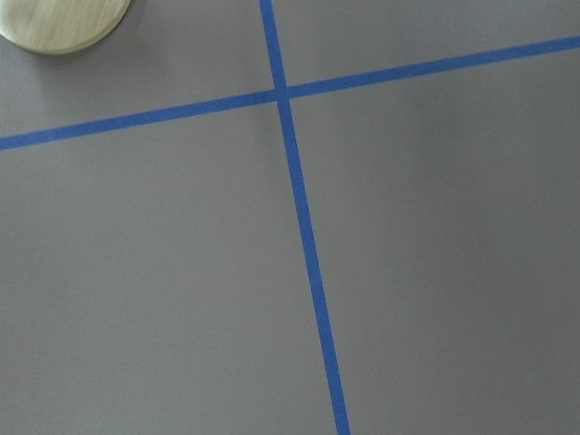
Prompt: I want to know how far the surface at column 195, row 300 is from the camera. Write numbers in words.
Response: Thirty-eight centimetres

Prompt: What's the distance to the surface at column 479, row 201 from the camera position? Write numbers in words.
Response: Thirty-nine centimetres

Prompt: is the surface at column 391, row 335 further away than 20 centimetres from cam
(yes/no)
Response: Yes

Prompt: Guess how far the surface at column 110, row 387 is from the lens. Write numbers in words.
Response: Thirty-seven centimetres

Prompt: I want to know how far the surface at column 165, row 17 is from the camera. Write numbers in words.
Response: Forty centimetres

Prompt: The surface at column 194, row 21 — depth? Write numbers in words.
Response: Forty centimetres

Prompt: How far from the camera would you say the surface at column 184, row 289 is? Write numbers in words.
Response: Thirty-eight centimetres

